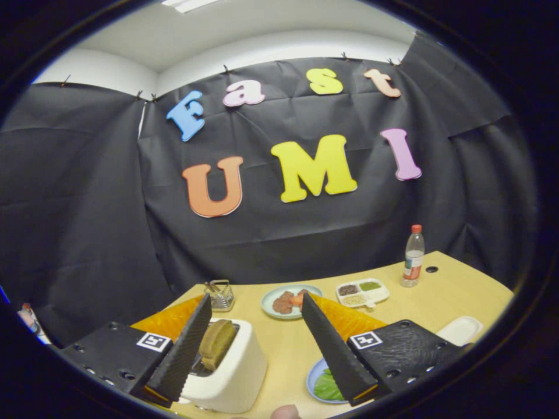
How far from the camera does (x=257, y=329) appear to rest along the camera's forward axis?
41.9cm

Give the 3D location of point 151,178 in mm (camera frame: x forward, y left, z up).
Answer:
(813, 670, 191)

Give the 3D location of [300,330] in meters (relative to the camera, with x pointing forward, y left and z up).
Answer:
(0.393, -0.066, -0.364)

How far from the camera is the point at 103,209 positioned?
0.560 meters

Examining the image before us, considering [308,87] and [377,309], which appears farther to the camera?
[308,87]

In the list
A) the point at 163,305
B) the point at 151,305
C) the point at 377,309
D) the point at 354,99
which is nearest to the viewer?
the point at 377,309

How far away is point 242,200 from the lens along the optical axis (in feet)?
2.818

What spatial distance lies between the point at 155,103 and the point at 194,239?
1.107 metres

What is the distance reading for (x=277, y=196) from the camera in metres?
0.855

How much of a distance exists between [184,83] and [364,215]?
5.031 feet

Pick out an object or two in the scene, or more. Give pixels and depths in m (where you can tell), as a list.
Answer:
- small wire rack (220, 295)
- white dish (459, 330)
- wooden table (286, 349): 0.317 m
- white toaster (227, 366)
- small blue plate (312, 380)
- white compartment tray (363, 292): 0.510 m

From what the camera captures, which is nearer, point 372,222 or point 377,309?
point 377,309

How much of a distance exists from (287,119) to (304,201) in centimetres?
48.3

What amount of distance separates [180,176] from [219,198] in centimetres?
27.8

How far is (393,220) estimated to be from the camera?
81.0 cm

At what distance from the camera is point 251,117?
858mm

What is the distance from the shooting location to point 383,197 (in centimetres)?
80.9

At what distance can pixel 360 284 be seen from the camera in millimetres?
572
